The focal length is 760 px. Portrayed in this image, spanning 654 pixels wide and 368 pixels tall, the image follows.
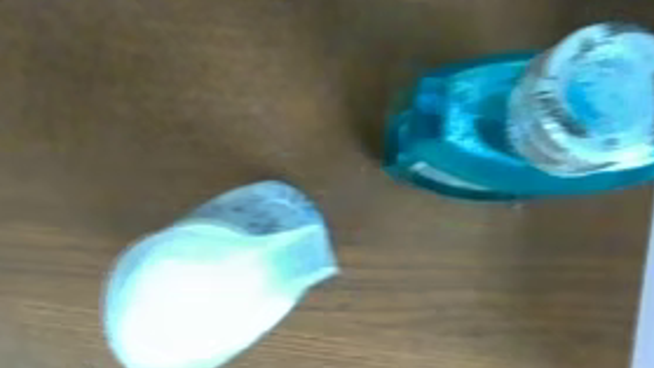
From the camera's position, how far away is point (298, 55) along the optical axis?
351 mm

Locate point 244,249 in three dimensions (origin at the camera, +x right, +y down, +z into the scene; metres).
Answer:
(-0.021, 0.017, 0.195)

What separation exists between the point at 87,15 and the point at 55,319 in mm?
140

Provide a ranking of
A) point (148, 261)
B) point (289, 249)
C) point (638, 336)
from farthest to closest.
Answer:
point (638, 336) → point (289, 249) → point (148, 261)

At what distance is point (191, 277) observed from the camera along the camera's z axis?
0.18 metres

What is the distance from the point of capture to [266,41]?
1.152 ft

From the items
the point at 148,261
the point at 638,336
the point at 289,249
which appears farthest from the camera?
the point at 638,336

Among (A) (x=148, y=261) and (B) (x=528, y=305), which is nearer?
(A) (x=148, y=261)

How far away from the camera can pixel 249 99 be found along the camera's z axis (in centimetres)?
34.9

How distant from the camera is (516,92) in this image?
18.9 centimetres

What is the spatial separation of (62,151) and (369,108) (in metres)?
0.14

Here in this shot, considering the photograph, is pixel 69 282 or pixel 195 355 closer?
pixel 195 355

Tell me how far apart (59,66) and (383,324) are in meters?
0.19

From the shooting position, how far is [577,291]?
0.34m

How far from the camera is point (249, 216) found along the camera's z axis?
0.23 metres

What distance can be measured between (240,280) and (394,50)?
0.625 feet

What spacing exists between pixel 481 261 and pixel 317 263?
4.71 inches

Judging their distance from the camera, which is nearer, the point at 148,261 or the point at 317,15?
the point at 148,261

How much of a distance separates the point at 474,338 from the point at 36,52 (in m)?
0.24

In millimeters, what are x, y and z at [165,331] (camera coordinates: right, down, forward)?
(-39, 35, 178)

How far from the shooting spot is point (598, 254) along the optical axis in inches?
13.58

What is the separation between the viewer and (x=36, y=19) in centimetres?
35.2

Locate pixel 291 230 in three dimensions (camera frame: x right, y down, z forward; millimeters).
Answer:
(-11, 15, 237)
